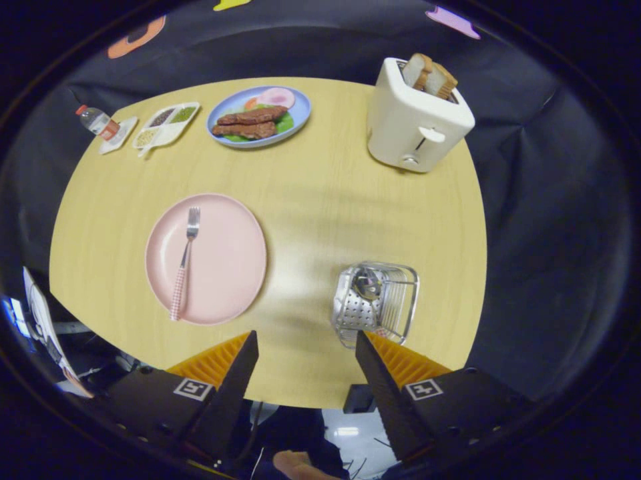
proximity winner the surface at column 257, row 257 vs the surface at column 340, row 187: The surface at column 257, row 257.
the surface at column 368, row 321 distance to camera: 278 mm.
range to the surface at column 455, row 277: 317 mm.
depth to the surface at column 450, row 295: 309 mm.
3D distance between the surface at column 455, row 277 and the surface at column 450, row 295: 36 mm.
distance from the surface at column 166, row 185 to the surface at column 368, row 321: 438 mm.
